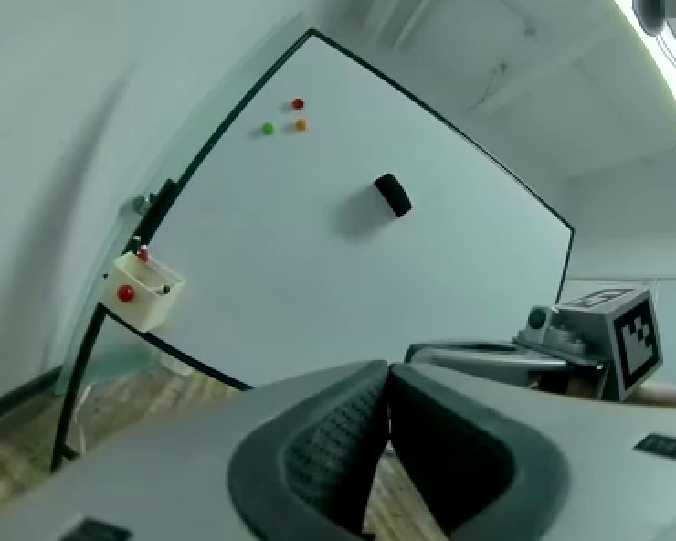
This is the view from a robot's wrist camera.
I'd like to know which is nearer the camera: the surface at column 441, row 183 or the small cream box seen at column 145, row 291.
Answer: The small cream box seen at column 145, row 291.
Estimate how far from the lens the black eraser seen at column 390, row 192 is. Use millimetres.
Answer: Approximately 610 millimeters.
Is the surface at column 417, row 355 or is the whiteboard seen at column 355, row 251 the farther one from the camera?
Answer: The whiteboard seen at column 355, row 251.
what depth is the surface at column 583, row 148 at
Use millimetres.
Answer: Approximately 2134 millimeters.
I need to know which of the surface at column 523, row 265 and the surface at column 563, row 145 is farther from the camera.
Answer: The surface at column 563, row 145.
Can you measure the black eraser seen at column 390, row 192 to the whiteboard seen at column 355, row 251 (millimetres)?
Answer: Approximately 158 millimeters.
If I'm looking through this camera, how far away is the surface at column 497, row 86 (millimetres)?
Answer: Approximately 2061 millimeters.
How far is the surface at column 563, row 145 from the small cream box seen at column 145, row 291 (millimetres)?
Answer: Approximately 3698 millimeters.
